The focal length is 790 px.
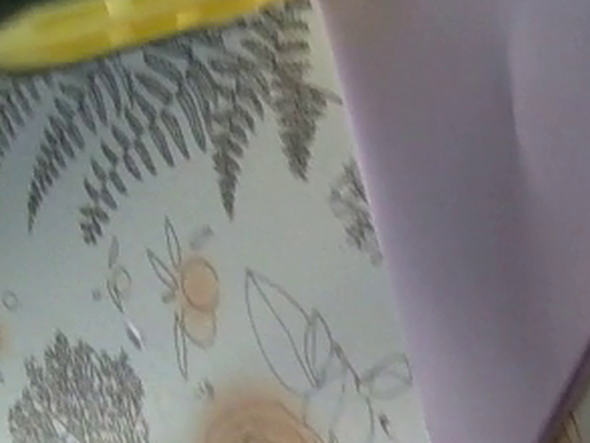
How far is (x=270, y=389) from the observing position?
0.150 metres

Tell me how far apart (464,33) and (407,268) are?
0.125ft

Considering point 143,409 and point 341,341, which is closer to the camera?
point 341,341

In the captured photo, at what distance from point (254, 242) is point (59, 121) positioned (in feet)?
0.210

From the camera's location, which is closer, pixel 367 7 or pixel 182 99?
pixel 367 7

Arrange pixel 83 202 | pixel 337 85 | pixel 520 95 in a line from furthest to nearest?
pixel 83 202, pixel 337 85, pixel 520 95

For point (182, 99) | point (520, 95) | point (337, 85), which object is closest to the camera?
point (520, 95)

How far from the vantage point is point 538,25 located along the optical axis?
0.111m

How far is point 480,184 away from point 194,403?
80 mm

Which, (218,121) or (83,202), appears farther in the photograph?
(83,202)

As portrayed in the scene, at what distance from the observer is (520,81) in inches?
4.47

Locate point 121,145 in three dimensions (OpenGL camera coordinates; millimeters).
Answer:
(-36, 16, -174)

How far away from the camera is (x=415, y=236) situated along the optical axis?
5.00 inches

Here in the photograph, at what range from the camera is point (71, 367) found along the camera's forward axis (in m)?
0.192

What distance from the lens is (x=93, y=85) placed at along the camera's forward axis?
179 mm

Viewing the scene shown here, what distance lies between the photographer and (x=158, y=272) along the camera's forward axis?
0.169 metres

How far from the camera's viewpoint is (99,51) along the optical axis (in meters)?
0.129

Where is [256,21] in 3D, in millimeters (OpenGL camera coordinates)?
(-6, 36, -147)

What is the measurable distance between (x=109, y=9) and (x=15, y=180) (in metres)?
0.110

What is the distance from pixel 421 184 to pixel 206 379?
0.213ft

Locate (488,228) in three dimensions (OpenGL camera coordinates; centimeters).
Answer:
(3.0, -0.1, -11.8)

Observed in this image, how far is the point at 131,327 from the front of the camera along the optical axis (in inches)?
6.94

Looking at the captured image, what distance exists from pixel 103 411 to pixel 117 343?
1.8 centimetres
